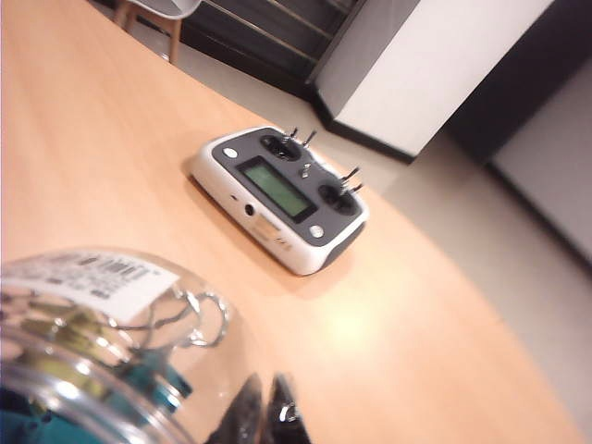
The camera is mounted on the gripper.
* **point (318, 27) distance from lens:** 126.3 inches
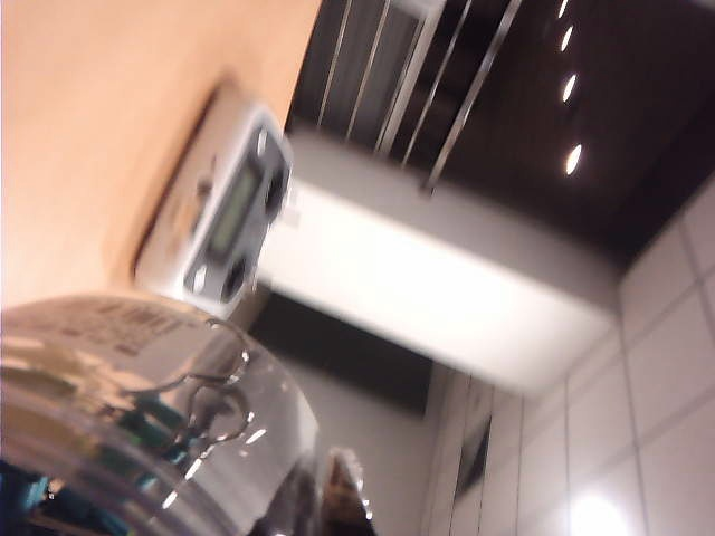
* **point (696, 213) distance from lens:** 110.9 inches
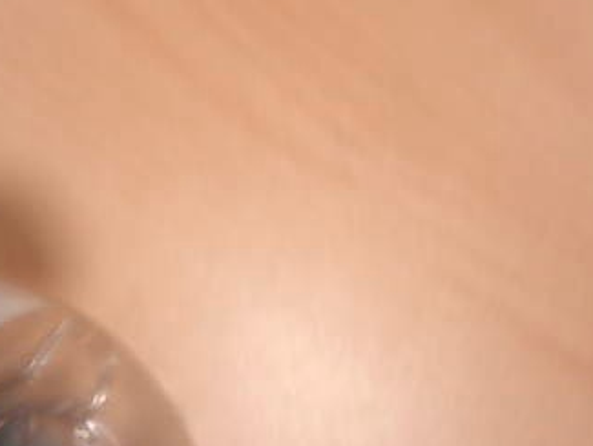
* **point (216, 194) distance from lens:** 6.9 inches
